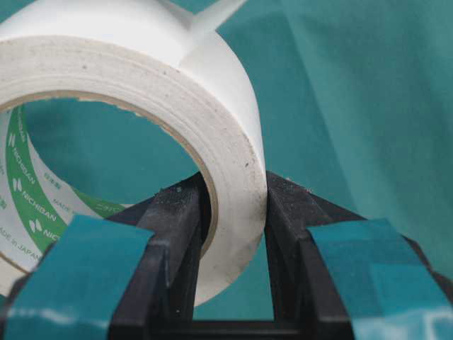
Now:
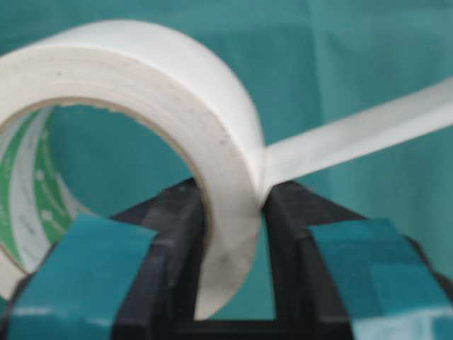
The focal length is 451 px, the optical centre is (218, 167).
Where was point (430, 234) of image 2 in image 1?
[438, 201]
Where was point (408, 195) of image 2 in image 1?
[404, 167]
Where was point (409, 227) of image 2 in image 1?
[414, 198]
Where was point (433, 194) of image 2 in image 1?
[430, 159]
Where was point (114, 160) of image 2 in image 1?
[111, 199]
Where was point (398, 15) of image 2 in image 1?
out of view
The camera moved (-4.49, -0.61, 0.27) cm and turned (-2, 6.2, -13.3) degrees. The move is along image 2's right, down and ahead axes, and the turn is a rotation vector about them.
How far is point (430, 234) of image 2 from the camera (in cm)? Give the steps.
In image 1: (438, 201)
Lens distortion: small
With the camera's turn undone = (438, 201) rotated by (2, -6.2, 13.3) degrees = (369, 226)
Shift in x = 369 - 430 = -61 px
Pixels from centre = 369 - 218 = 151 px
Depth = (focal length · move right - pixels from centre · move ahead) / shift = (451 · (-4.49) - 151 · 0.27) / (-61) = (-2024.99 - 40.77) / (-61) = -2065.76 / (-61) = 33.9 cm
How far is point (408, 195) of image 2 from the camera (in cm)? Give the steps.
In image 1: (404, 167)
Lens distortion: small
With the camera's turn undone = (404, 167) rotated by (2, -6.2, 13.3) degrees = (346, 187)
Shift in x = 346 - 408 = -62 px
Pixels from centre = 346 - 218 = 128 px
Depth = (focal length · move right - pixels from centre · move ahead) / shift = (451 · (-4.49) - 128 · 0.27) / (-62) = (-2024.99 - 34.56) / (-62) = -2059.55 / (-62) = 33.2 cm
